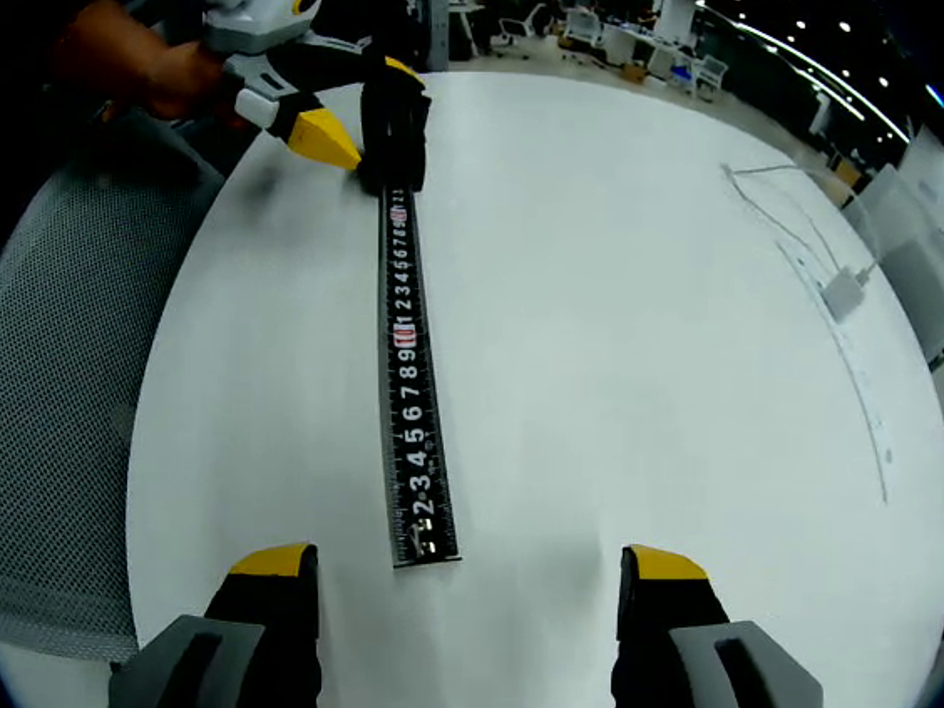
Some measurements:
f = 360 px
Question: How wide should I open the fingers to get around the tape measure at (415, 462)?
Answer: 0.022 meters

